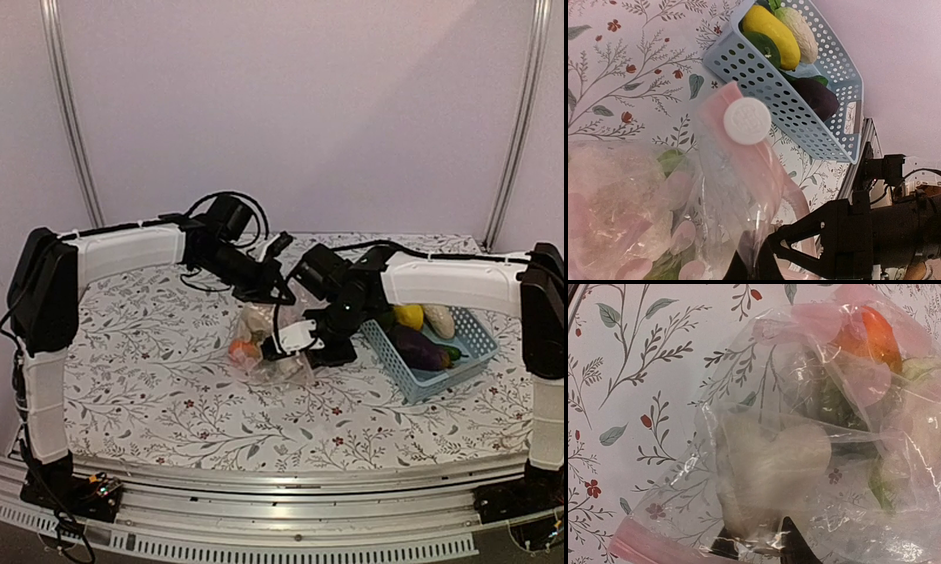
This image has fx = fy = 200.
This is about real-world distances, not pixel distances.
* **pixel <612, 142> / pixel <818, 181> distance:** 34 cm
* **the dark purple eggplant seen at <815, 96> to pixel <612, 142> depth separation:** 12 cm
* **depth at pixel <635, 19>:** 18 cm
* **estimated depth of pixel <634, 193>:** 15 cm
* **closest between pixel <818, 181> and pixel <648, 46>:** pixel <648, 46>
* **farther item, pixel <906, 178> vs pixel <702, 47>:** pixel <906, 178>
